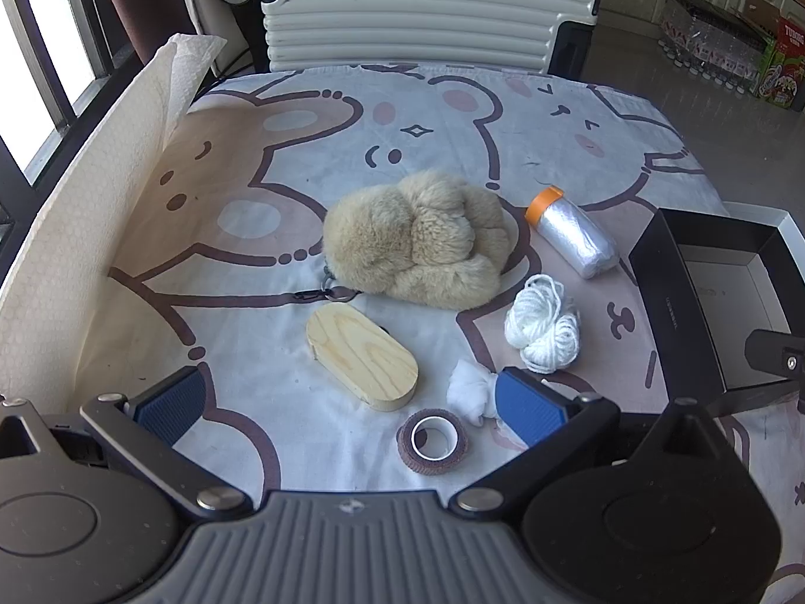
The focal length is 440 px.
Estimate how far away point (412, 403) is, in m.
0.301
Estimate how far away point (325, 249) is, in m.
0.334
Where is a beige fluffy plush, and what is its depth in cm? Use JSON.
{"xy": [419, 239], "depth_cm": 31.5}
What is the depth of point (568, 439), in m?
0.073
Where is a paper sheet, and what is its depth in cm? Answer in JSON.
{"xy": [75, 221], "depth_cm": 28.0}
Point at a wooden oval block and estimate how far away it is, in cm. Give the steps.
Position in the image: (362, 358)
Opposite edges: (312, 314), (411, 398)
Apparent size = sqrt((411 - 312)^2 + (398 - 314)^2) = 130 px
Actual size: about 9.5 cm
Distance = focal length * actual size / apparent size = 440 * 9.5 / 130 = 32.2 cm
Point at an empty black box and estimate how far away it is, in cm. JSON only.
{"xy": [717, 304], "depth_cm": 33.0}
